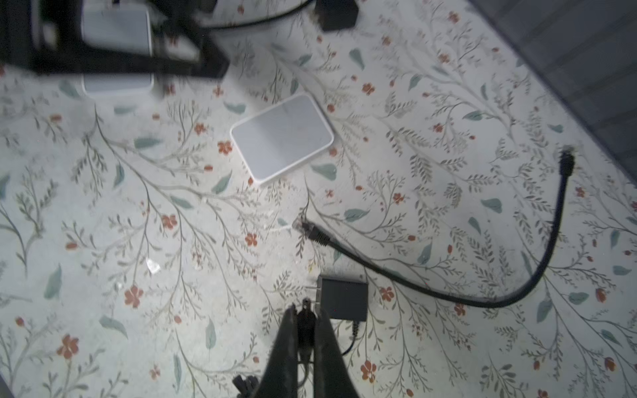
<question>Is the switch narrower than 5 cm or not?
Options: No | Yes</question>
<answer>No</answer>
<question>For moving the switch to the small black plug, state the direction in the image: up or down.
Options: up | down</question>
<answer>down</answer>
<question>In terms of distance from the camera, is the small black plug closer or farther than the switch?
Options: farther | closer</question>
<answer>closer</answer>
